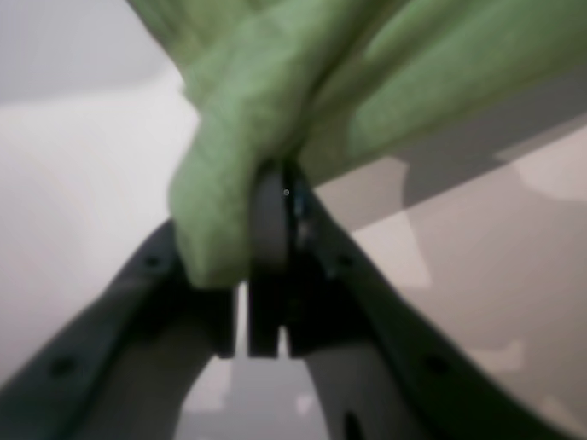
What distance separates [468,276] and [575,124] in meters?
0.069

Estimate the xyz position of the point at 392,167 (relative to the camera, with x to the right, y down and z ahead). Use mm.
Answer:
(41, -22, 198)

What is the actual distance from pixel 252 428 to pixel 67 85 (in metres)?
0.204

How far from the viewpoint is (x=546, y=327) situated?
0.188 meters

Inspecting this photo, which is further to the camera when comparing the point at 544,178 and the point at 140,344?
the point at 544,178

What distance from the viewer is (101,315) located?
7.0 centimetres

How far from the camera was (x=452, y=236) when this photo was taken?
0.639 ft

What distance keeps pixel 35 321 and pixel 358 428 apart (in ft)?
0.835

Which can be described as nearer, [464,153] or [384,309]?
[384,309]

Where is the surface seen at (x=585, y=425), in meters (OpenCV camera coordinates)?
(0.112, 0.079, 0.188)

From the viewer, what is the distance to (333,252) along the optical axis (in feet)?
0.288

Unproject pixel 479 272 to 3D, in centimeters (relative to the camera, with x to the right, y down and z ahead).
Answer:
(7.4, 2.1, 19.3)

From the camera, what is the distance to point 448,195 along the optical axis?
7.62 inches

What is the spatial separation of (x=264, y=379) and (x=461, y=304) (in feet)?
0.322

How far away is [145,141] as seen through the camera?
230 mm

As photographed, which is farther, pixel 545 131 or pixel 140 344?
pixel 545 131

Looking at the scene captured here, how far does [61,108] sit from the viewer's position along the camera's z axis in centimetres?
24.3

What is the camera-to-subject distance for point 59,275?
0.258m

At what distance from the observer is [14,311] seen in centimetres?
27.3

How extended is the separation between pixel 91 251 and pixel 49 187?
0.045 m

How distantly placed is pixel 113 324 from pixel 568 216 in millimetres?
174
